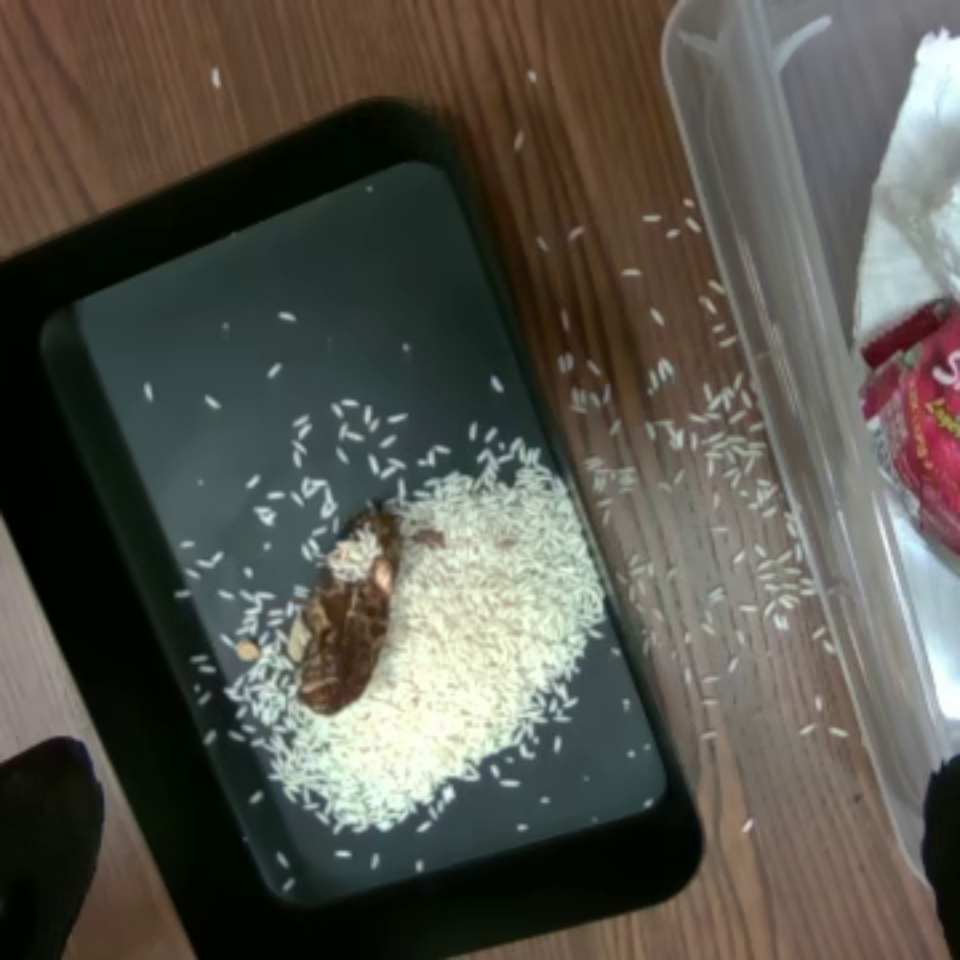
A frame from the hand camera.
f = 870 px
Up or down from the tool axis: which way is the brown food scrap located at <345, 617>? down
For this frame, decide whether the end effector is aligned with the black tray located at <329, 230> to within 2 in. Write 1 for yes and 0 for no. 0
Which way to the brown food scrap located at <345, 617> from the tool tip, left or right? left
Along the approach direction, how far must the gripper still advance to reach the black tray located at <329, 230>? approximately 23.3 cm
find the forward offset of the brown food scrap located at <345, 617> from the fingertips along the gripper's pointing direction approximately 17.3 cm
